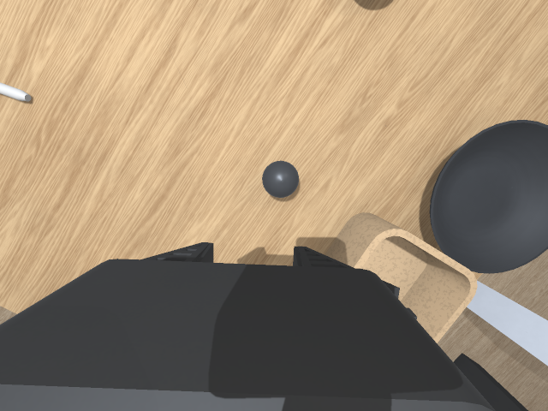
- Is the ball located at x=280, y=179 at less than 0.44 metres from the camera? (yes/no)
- yes
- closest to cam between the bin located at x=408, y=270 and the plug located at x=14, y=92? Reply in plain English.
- From the camera's viewpoint, the closer of the bin located at x=408, y=270 and the plug located at x=14, y=92 is the plug.
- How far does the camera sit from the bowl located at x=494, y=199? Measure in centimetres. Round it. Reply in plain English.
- Measured from the camera, the bowl located at x=494, y=199 is 32 centimetres away.
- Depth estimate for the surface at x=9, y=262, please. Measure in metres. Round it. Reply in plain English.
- The camera is separated from the surface at x=9, y=262 by 0.29 metres.
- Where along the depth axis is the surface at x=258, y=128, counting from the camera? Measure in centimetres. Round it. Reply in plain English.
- In this image, the depth of the surface at x=258, y=128 is roughly 28 centimetres.
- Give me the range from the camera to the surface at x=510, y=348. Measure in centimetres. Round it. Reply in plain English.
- Seen from the camera, the surface at x=510, y=348 lies at a depth of 137 centimetres.
